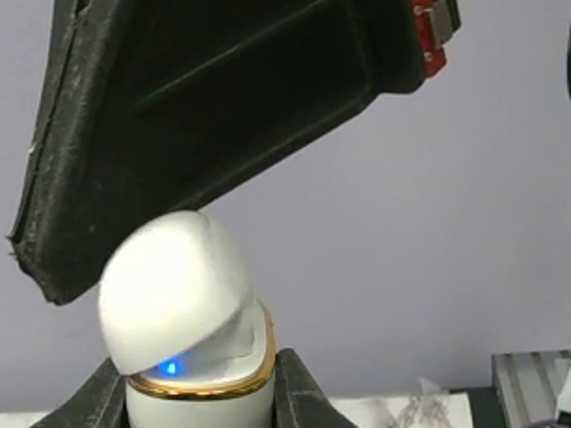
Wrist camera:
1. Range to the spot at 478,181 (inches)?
28.8
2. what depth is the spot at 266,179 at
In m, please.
0.753
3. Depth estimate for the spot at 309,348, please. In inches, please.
32.2
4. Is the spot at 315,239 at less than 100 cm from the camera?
Yes
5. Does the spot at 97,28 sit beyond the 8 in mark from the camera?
No
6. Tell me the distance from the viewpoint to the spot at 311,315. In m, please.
0.802
